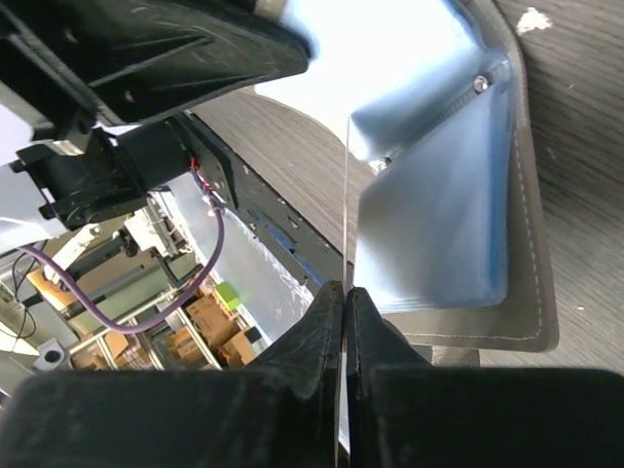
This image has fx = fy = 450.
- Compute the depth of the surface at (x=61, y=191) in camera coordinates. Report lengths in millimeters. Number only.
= 414
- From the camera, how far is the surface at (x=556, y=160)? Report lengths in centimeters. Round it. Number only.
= 13
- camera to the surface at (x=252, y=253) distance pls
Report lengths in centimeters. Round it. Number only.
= 54
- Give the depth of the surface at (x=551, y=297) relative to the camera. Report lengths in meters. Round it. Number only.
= 0.10
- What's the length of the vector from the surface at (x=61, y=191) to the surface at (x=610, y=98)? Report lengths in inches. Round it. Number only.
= 17
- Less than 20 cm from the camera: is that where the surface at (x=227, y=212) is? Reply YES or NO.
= NO
